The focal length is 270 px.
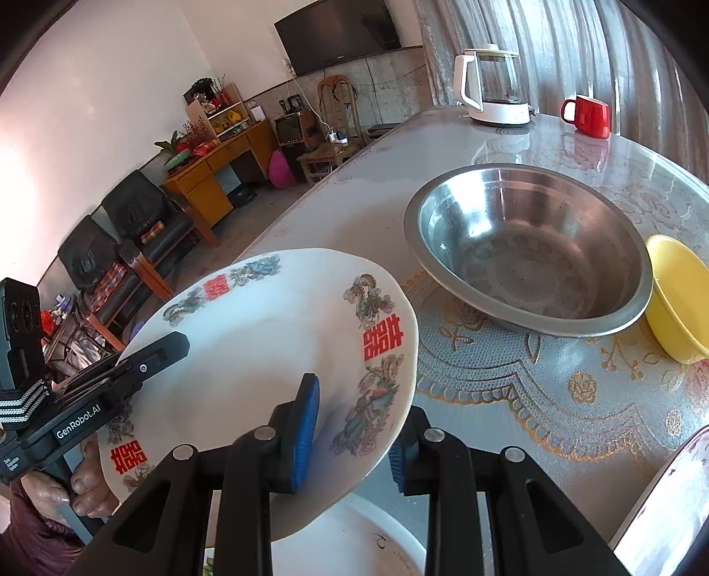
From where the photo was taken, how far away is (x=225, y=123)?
7.302ft

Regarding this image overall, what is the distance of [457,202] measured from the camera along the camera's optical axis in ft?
0.606

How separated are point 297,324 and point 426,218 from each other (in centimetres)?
11.0

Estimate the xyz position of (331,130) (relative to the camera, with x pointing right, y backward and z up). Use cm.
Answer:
(-13.8, -190.3, 149.2)

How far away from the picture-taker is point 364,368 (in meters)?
0.119

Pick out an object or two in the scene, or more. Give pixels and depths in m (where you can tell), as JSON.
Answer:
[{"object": "steel bowl", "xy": [532, 252], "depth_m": 0.177}, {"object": "red mug", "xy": [588, 115]}, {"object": "white kettle", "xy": [491, 83]}, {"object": "yellow bowl", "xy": [678, 302]}, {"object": "white plate", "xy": [266, 331], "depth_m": 0.174}]

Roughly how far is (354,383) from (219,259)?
218.7 cm

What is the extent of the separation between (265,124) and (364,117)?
1.111m

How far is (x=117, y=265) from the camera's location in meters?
1.679

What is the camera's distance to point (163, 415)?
0.131 metres

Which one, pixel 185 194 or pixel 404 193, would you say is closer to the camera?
pixel 404 193

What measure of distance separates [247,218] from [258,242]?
2289mm

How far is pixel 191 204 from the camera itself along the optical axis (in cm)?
202.4

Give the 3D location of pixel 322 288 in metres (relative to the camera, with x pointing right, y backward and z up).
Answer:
(-0.016, -0.166, 0.014)

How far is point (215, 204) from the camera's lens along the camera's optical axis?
2237 mm

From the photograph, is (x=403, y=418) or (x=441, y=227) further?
(x=441, y=227)

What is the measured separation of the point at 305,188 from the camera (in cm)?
234.2

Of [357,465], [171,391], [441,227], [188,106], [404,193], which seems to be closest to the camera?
[357,465]
